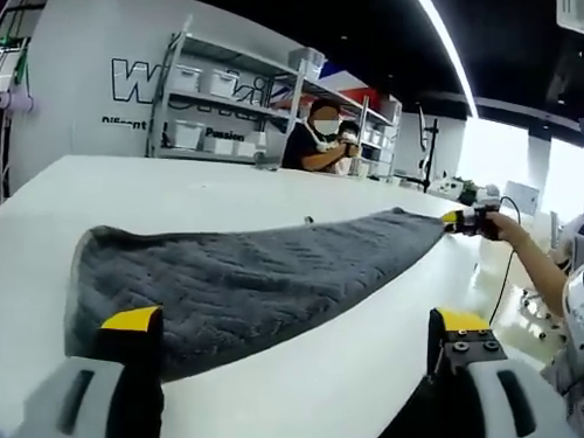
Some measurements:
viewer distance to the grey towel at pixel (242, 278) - 21 centimetres.
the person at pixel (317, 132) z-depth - 171 centimetres.
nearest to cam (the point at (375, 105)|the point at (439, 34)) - The point at (439, 34).
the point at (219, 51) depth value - 207 centimetres.
